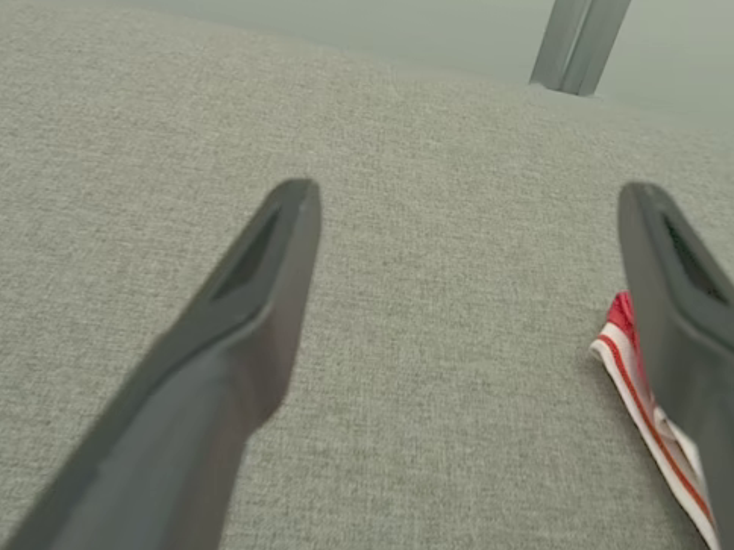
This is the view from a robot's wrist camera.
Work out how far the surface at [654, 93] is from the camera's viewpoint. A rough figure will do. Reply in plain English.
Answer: Looking through the camera, the surface at [654, 93] is about 763 millimetres away.
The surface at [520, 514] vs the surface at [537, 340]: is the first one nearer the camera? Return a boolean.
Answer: true
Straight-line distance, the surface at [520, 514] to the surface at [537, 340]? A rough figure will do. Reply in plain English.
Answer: Straight-line distance, the surface at [520, 514] to the surface at [537, 340]: 69 millimetres.
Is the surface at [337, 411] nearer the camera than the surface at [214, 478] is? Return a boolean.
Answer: false
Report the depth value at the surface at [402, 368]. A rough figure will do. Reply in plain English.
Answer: Seen from the camera, the surface at [402, 368] lies at a depth of 254 millimetres.
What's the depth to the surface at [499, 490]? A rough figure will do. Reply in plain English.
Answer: The distance from the camera to the surface at [499, 490] is 228 millimetres.
